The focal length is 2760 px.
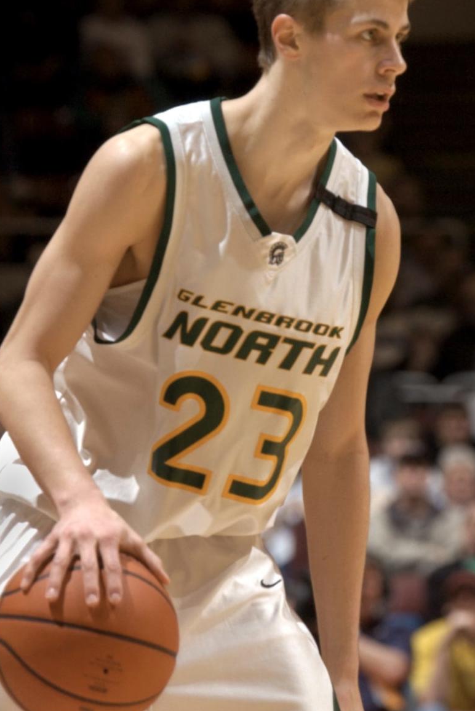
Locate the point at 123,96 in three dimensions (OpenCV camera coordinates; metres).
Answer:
(-0.93, -2.11, 22.52)

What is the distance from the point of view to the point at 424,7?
2875 centimetres

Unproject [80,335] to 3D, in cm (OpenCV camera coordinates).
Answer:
(-29, -4, 507)

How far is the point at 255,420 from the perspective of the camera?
5376mm

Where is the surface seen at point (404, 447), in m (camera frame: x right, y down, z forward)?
(0.99, 0.54, 16.37)

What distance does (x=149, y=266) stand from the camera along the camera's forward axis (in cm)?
528

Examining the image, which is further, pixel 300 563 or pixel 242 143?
pixel 300 563

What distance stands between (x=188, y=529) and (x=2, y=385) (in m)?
0.62

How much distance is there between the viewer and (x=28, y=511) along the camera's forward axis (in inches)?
211

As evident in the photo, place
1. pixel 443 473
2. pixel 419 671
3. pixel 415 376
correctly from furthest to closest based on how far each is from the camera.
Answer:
pixel 415 376
pixel 443 473
pixel 419 671

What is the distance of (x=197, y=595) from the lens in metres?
5.34

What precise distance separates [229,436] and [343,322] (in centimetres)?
36

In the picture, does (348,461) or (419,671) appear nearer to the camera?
(348,461)

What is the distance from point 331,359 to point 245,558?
0.43 metres

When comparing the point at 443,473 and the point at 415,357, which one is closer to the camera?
the point at 443,473

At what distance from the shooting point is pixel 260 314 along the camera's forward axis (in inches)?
210

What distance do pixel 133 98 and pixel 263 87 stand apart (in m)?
17.2

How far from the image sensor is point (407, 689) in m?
12.2

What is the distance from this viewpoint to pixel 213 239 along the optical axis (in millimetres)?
5326

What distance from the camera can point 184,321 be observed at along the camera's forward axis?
5.29 metres

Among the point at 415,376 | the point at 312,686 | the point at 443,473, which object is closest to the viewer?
the point at 312,686

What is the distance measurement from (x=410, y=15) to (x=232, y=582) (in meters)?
21.7

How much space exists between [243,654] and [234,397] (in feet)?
1.62
